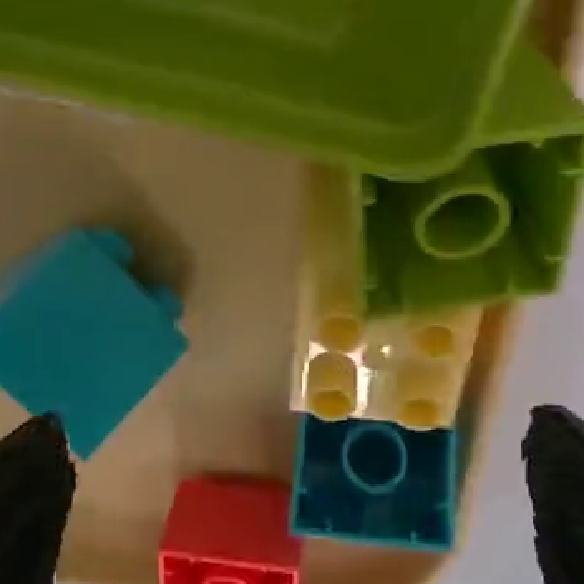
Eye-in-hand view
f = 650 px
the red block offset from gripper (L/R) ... 1.6cm left
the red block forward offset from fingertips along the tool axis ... 2.5cm
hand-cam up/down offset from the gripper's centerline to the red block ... 5.7cm down
